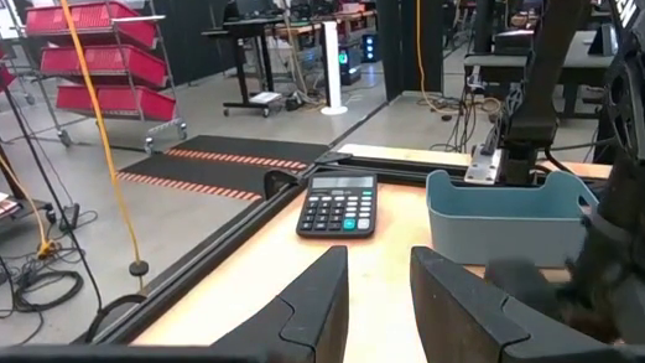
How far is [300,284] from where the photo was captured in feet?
0.260

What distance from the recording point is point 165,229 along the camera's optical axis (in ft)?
8.161

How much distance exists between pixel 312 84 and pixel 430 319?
5.404 metres

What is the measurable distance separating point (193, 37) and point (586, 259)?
5.721 metres

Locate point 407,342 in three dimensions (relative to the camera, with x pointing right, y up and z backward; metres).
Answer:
(0.088, -0.165, -0.401)

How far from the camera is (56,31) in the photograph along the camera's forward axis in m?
3.715

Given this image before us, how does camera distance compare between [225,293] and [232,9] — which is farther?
[232,9]

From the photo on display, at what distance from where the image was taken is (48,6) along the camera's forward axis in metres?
3.772

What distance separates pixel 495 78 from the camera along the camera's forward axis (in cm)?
106.6

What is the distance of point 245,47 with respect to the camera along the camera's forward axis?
5.343 meters

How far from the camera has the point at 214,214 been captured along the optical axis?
2604 millimetres

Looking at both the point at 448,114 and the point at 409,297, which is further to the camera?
the point at 448,114

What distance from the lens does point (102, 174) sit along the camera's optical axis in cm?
352.4

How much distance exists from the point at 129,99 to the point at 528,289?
402.8 centimetres

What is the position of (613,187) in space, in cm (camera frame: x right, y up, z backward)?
(20.1, -0.4, -26.2)

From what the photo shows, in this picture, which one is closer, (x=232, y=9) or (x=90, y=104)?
(x=90, y=104)

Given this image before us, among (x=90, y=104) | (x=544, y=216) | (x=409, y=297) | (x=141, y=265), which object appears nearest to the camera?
(x=409, y=297)

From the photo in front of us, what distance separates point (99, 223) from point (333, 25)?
3.171 metres

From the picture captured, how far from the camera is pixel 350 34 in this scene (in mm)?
5688

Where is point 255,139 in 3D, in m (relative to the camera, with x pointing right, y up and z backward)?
(-0.641, 0.405, -3.961)

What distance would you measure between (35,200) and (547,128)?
3.287 m

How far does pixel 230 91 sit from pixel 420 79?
8.723 ft

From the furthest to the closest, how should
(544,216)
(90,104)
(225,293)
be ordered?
(90,104) → (544,216) → (225,293)
